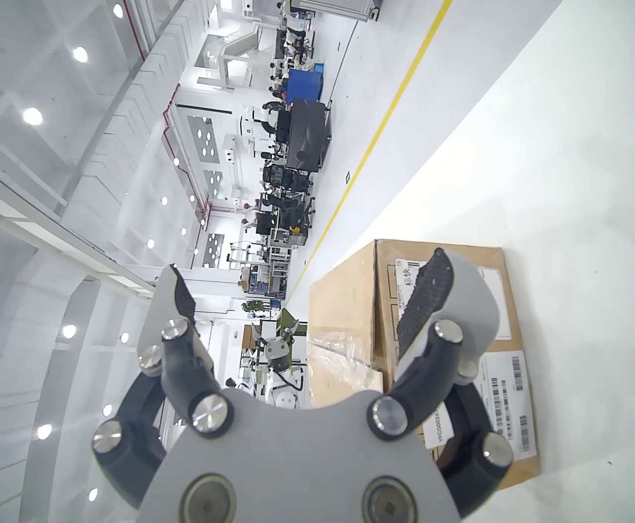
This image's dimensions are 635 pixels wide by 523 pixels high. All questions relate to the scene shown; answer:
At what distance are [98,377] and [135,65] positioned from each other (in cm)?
576.3

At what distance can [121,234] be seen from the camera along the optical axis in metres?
4.345

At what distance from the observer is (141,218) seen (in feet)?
15.913

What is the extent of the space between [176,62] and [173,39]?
0.393 m

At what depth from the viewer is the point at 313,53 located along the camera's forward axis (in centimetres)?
432.7

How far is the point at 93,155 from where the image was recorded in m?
3.459

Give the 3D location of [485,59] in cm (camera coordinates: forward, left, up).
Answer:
(95.8, -78.4, 84.6)

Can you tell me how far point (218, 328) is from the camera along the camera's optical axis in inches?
247.37

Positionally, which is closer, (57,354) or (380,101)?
(380,101)

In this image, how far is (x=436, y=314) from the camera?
7.7 cm

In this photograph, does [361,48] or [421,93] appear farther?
[361,48]

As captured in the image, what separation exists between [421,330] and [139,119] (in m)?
5.451

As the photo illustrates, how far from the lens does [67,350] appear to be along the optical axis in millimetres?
3578

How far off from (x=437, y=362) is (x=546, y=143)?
28.2 cm

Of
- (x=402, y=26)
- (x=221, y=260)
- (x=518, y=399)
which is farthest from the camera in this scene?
(x=221, y=260)

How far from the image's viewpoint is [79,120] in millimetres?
3285

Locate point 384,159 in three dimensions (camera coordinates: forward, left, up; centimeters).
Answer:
(185.0, -58.5, 71.8)
